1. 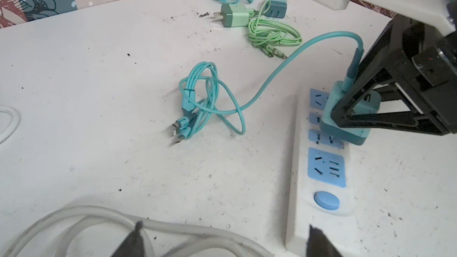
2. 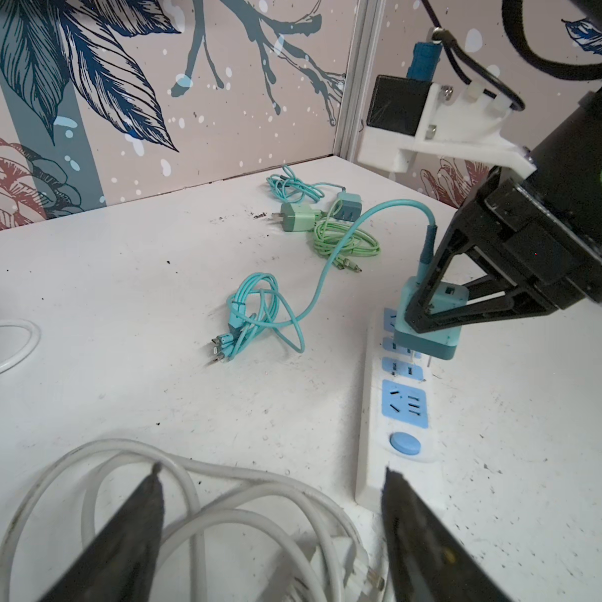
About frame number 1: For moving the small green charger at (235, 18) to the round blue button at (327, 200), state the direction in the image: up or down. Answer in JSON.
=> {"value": "down"}
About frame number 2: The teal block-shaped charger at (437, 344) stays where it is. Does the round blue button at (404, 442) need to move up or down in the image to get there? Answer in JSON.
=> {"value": "up"}
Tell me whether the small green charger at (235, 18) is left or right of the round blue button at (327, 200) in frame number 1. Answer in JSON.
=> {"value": "left"}
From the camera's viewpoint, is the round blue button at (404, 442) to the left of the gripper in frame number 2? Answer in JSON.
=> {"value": false}
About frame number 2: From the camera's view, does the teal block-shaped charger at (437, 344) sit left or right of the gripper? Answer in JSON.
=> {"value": "right"}
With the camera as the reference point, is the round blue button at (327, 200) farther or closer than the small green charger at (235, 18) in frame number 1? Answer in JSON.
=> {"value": "closer"}
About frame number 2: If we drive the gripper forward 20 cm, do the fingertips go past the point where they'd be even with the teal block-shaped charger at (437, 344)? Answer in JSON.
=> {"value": true}
